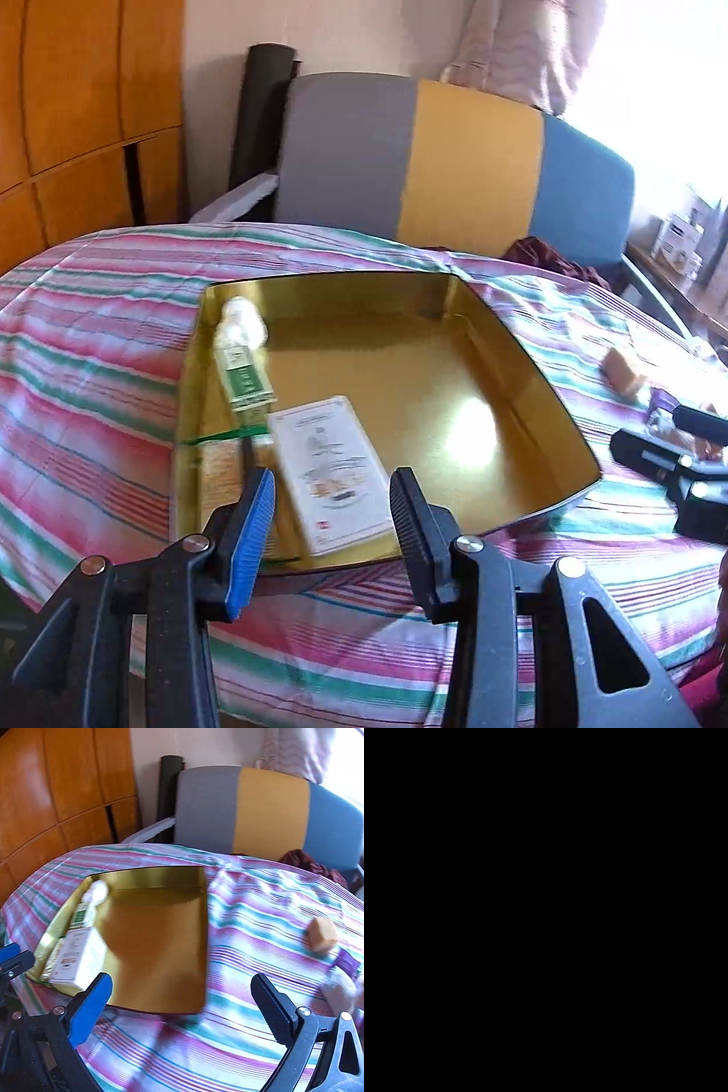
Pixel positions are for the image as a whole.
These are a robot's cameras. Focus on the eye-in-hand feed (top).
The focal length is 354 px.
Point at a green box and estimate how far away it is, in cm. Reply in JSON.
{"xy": [245, 384], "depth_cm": 26.2}
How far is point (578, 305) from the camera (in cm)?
46.9
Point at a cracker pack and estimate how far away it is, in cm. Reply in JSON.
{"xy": [219, 487], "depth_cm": 20.7}
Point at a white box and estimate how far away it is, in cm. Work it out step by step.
Position in the image: (331, 470)
Edge pixels: (286, 489), (378, 459)
Span in the image = sqrt((378 - 286)**2 + (489 - 459)**2) = 97 px
Actual span ~ 5.4 cm
Depth = focal length * actual span / span in the image = 354 * 5.4 / 97 = 19.7 cm
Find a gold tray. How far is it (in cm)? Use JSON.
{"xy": [507, 349], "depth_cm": 29.9}
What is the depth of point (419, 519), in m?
0.084
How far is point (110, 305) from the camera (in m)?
0.393
